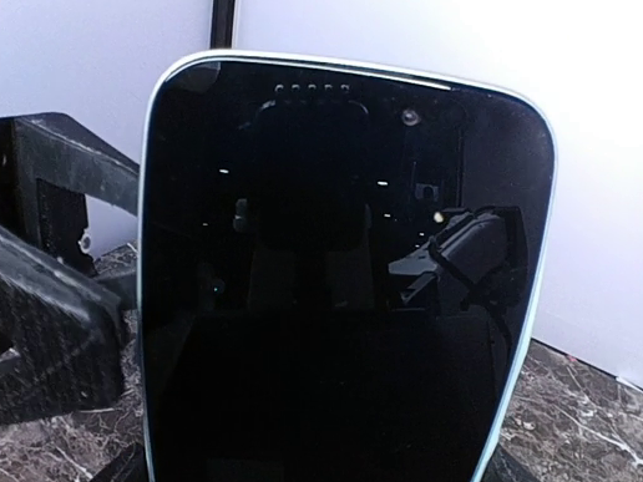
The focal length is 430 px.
Given the point at column 631, row 371 and the point at column 606, row 446, the farther one from the lens is the point at column 631, row 371.
Of the point at column 612, row 107 and the point at column 366, row 123, the one farther from the camera is the point at column 612, row 107.
The straight-line distance between the point at column 451, row 34 and the point at column 631, row 371 is 578 millimetres.
The point at column 612, row 107 lies at a distance from the point at column 366, row 123 of about 549 millimetres.
From where the picture was taken, the point at column 237, row 233 is about 71 millimetres away.
For the point at column 172, row 339 versus the point at column 451, row 34, the deeper object is the point at column 451, row 34.
